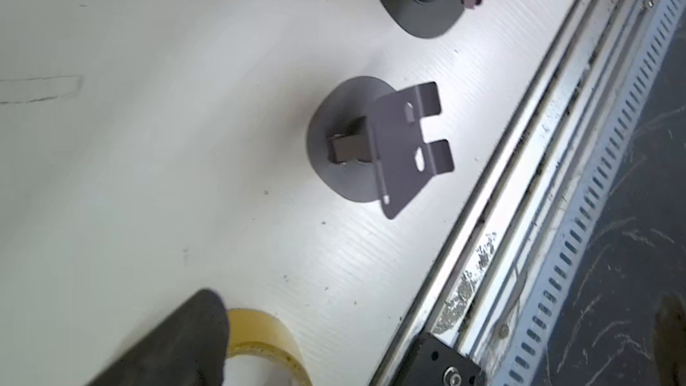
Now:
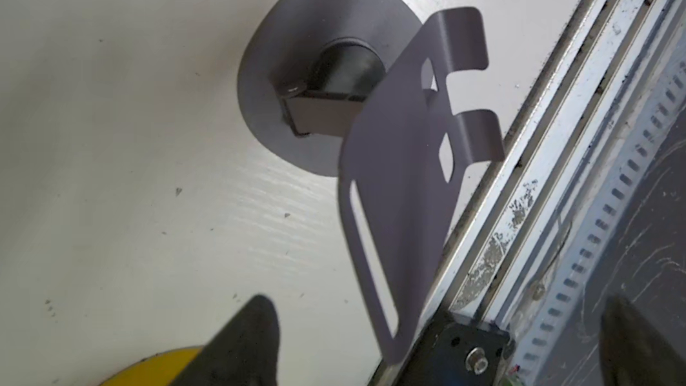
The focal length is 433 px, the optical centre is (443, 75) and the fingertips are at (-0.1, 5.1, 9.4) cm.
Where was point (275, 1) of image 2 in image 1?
[331, 90]
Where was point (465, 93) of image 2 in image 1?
[431, 131]
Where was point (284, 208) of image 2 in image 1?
[323, 218]
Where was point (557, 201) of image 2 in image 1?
[514, 254]
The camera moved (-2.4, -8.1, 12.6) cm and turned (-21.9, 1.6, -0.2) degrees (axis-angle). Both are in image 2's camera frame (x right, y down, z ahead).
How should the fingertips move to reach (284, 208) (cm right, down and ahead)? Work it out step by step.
Same point in image 1: (323, 218)
Lens distortion: small
Without the rotation = (323, 218) rotated by (21.9, -1.6, 0.2) degrees = (316, 48)
Shift in y = 48 - 208 = -160 px
Pixels from centre = 48 - 75 = -27 px
Depth = (focal length * move down - pixels from centre * move ahead) / shift = (433 * (-8.1) - (-27) * 12.6) / (-160) = (-3507.3 - (-340.2)) / (-160) = -3167.1 / (-160) = 19.8 cm
Right of the camera: about -7.3 cm
Down from the camera: about 5.7 cm
From the fingertips = (right, down, depth) - fingertips = (-7.3, 5.7, 19.8) - (-0.1, 5.1, 9.4) = (-7.2, 0.6, 10.4) cm
Between the fingers? no
